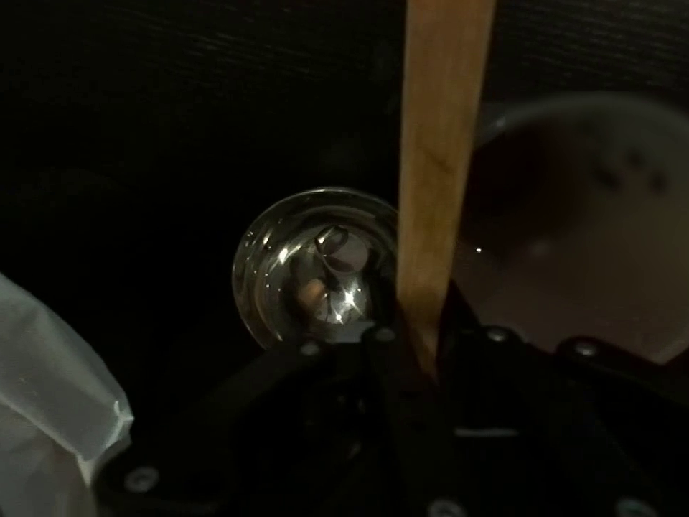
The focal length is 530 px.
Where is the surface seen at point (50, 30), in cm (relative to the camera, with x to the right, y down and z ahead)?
(-18.7, -14.5, 32.5)

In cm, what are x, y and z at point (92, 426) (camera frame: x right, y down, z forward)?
(-8.3, 5.5, 16.8)

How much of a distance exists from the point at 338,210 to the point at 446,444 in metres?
0.235

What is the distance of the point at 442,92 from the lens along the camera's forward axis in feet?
0.358

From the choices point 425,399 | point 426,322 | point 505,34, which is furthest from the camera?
point 505,34

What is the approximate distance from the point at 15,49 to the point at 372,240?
26.3 cm

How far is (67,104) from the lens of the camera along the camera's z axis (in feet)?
1.120

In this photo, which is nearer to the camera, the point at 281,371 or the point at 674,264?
the point at 281,371

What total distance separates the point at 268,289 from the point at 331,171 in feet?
0.287

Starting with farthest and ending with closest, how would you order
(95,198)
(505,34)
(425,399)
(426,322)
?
(95,198)
(505,34)
(426,322)
(425,399)

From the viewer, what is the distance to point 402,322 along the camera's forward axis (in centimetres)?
13.7

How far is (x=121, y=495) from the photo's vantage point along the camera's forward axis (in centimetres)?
7.7

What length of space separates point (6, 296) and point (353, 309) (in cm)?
20.6

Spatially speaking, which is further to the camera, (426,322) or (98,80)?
(98,80)

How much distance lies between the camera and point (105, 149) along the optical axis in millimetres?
350

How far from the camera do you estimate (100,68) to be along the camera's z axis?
1.084 feet

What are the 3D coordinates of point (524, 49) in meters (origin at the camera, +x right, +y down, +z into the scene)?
(0.101, -0.118, 0.305)

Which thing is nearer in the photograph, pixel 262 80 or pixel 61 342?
pixel 61 342

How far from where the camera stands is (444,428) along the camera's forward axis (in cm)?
9.0

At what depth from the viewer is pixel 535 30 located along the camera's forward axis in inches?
11.85

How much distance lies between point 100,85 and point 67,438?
256 mm

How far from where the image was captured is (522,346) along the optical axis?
0.418 feet

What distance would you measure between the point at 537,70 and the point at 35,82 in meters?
0.316
